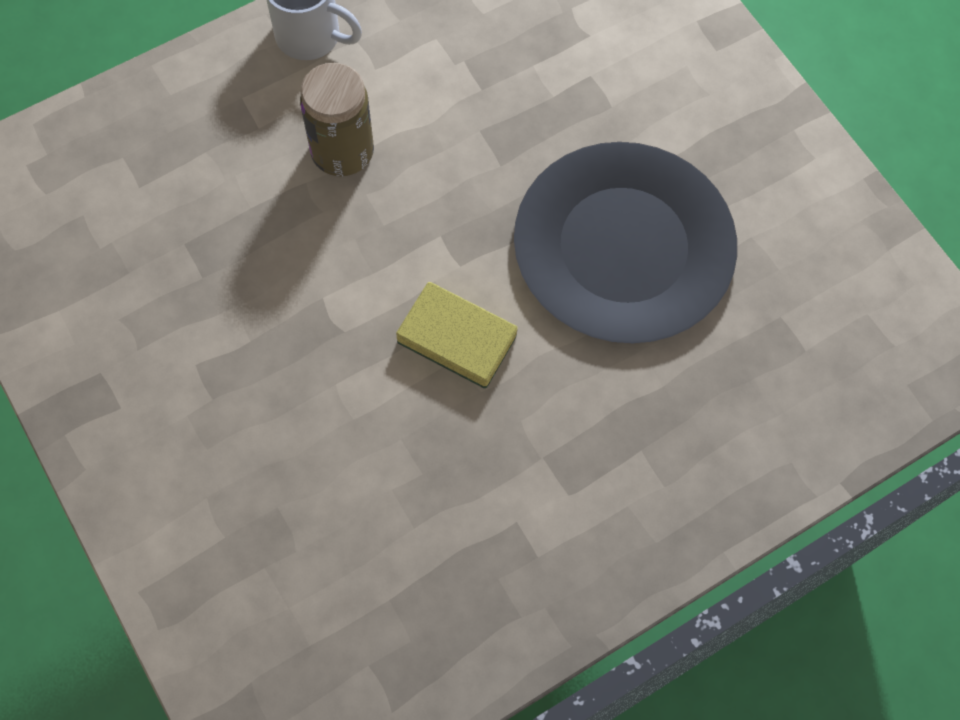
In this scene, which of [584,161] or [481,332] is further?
[584,161]

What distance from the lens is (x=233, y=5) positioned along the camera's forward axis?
233.0cm

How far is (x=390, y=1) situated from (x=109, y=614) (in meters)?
1.060

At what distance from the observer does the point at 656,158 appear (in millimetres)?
1324

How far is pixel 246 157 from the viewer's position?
1331mm

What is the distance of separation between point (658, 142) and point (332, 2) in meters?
0.380

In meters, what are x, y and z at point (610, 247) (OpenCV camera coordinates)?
(0.136, -0.117, 1.296)

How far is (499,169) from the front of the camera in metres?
1.331

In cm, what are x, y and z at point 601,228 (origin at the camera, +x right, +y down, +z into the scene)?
(12.7, -13.8, 130.4)

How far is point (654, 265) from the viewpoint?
4.231ft

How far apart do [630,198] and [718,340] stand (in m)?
0.180

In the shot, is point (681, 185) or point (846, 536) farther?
point (681, 185)

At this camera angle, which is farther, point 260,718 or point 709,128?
point 709,128

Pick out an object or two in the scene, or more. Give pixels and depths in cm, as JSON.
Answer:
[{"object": "mug", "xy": [310, 27], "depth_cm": 132.4}, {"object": "plate", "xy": [625, 242], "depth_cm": 129.9}]

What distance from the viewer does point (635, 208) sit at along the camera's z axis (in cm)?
131.3

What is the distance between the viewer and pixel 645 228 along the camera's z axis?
1.305 meters

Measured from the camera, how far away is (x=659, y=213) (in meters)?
1.312

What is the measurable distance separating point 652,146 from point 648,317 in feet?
0.645
